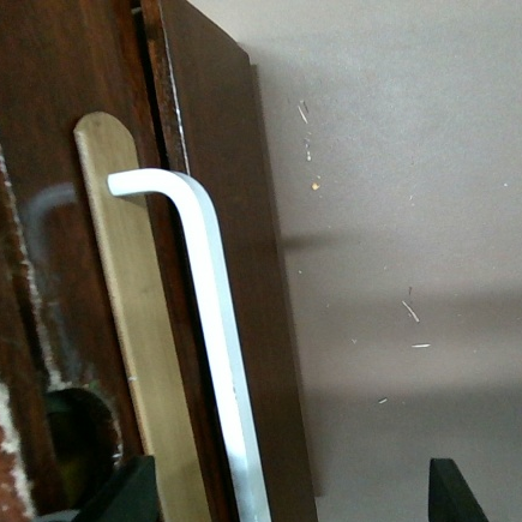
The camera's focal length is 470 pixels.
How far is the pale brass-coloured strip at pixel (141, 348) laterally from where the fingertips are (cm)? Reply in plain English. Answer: The arm's lateral step to align the jaws with the pale brass-coloured strip at pixel (141, 348) is 5.1 centimetres left.
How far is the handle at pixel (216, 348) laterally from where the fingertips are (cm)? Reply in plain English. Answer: The arm's lateral step to align the jaws with the handle at pixel (216, 348) is 2.5 centimetres left.
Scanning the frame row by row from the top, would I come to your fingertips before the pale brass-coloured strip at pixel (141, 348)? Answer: No.
